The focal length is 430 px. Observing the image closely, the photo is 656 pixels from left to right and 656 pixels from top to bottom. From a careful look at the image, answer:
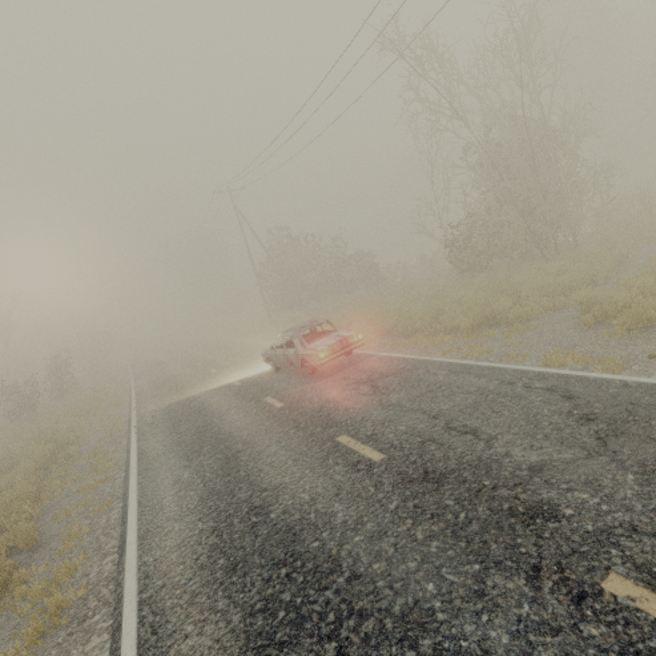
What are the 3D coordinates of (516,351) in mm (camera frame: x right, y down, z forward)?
(4086, 523, 8822)

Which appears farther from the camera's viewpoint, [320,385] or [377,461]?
[320,385]

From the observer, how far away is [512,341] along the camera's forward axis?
982 cm

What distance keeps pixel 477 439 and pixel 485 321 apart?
24.6 feet

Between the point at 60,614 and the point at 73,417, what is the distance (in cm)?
1894

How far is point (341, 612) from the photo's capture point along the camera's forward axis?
3.85 metres

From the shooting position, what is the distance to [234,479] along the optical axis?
7.65 m

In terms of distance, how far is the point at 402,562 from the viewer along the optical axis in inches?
162

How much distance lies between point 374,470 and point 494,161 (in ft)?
59.2

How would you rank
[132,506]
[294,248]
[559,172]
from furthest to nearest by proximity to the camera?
[294,248] > [559,172] > [132,506]

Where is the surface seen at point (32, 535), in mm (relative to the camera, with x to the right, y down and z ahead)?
(-6102, 4345, 9342)

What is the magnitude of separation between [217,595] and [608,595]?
394 cm

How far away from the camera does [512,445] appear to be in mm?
5363

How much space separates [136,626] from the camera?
195 inches

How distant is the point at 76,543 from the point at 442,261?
2813 cm

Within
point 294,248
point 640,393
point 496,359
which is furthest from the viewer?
point 294,248

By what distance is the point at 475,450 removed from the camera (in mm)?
5571

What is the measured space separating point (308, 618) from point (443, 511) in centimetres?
175

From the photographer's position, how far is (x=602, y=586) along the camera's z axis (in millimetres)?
3050

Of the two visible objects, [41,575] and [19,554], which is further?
[19,554]

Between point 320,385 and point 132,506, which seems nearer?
point 132,506

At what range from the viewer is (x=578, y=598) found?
3040mm
